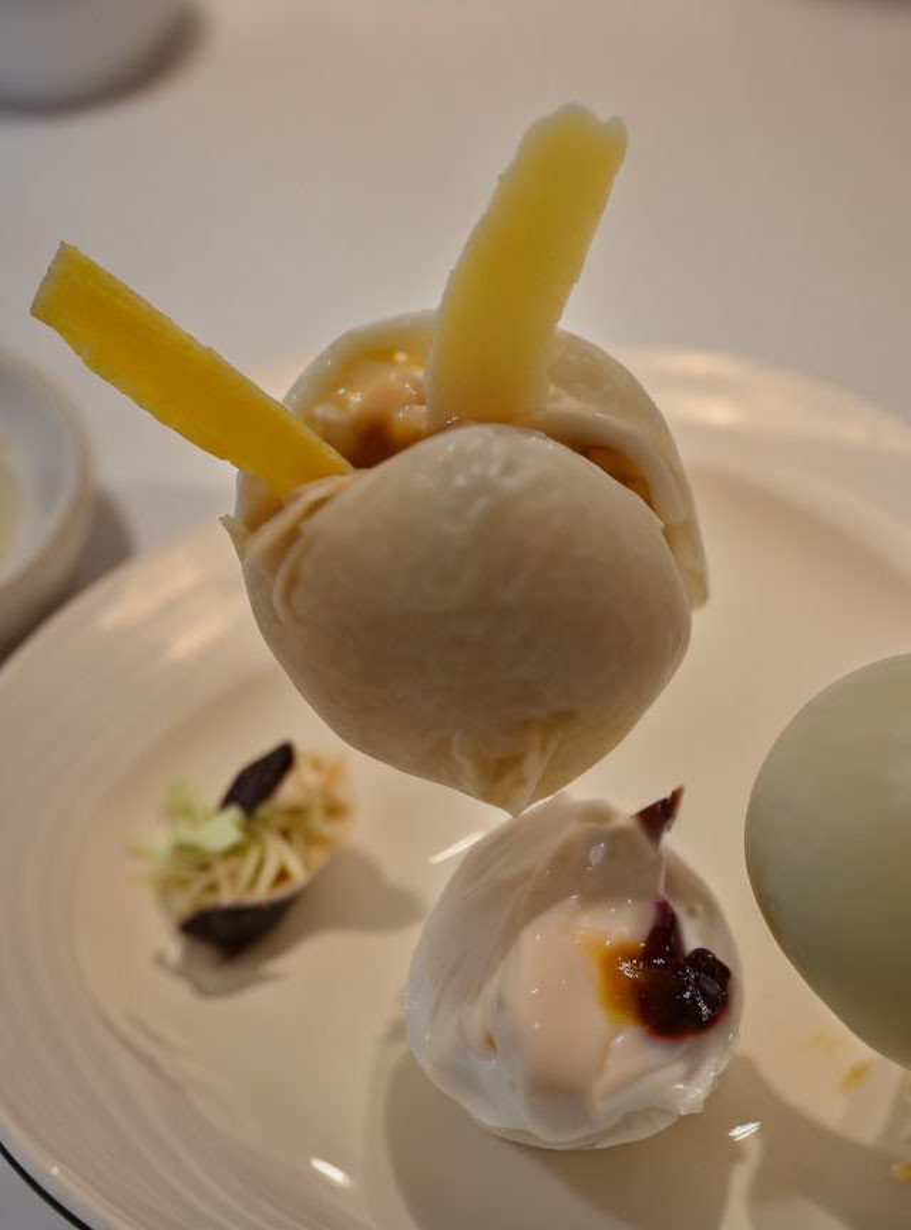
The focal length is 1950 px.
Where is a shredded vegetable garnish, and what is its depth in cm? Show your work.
Position in the image: (249, 842)
Edges: (155, 879), (349, 796)
Size in pixels = sqrt((349 - 155)^2 + (879 - 796)^2) = 211 px
Real size: about 3.3 cm
Distance = focal length * real size / size in pixels = 1950 * 3.3 / 211 = 30.5 cm
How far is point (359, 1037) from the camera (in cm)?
28.1
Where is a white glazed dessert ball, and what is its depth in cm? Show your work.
Position in the image: (478, 570)
Edges: (291, 407), (662, 685)
Size in pixels = sqrt((662 - 291)^2 + (685 - 407)^2) = 464 px
Real size: about 5.2 cm
Distance = focal length * real size / size in pixels = 1950 * 5.2 / 464 = 21.9 cm
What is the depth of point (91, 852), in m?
0.30
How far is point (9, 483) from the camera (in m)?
0.37
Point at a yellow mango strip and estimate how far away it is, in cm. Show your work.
Position in the image: (523, 271)
Edges: (443, 424), (588, 111)
Size in pixels = sqrt((588 - 443)^2 + (424 - 111)^2) = 345 px
Real size: about 3.7 cm
Distance = focal length * real size / size in pixels = 1950 * 3.7 / 345 = 20.9 cm
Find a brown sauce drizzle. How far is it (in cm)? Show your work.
Position in the image: (664, 981)
Edges: (598, 950), (723, 1010)
Size in pixels = sqrt((723 - 598)^2 + (1010 - 950)^2) = 139 px
Real size: about 1.8 cm
Distance = focal length * real size / size in pixels = 1950 * 1.8 / 139 = 25.3 cm
